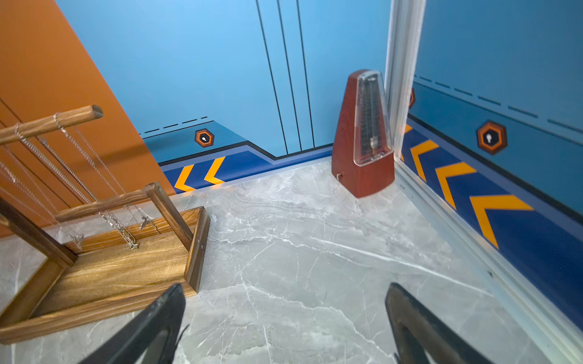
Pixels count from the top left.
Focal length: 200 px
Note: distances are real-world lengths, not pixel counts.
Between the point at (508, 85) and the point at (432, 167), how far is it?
19.2 cm
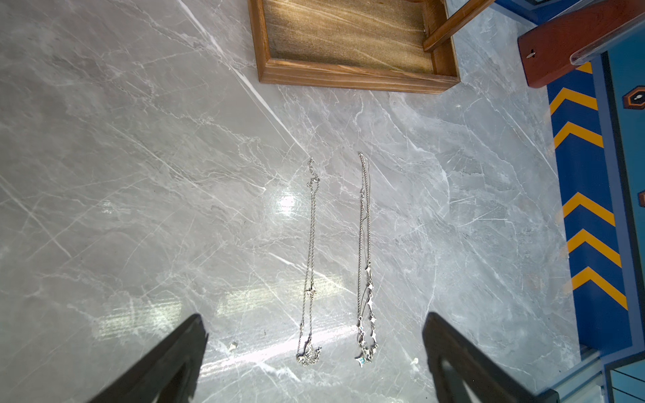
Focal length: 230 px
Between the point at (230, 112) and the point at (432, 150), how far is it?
30.3 cm
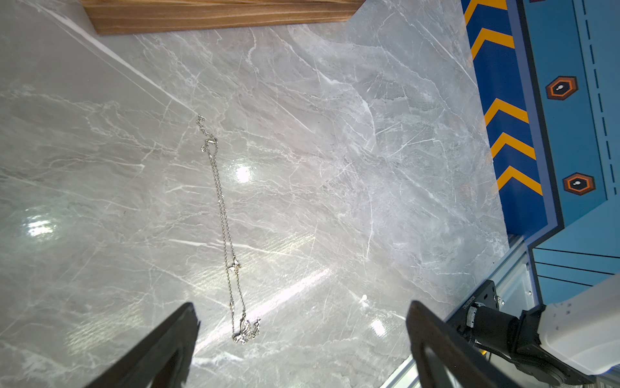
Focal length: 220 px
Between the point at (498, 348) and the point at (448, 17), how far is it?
59.5 cm
